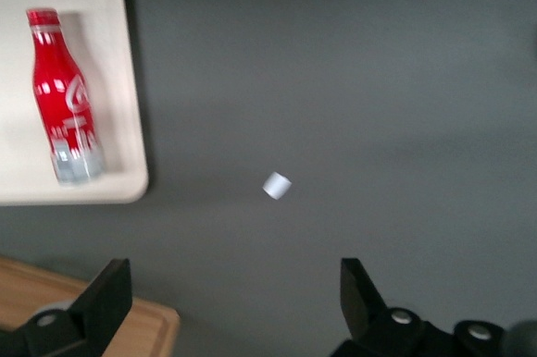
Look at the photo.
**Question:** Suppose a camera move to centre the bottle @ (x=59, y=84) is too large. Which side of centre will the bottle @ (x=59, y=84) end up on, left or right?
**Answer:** Right

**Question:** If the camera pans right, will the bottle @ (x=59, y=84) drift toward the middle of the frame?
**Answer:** No

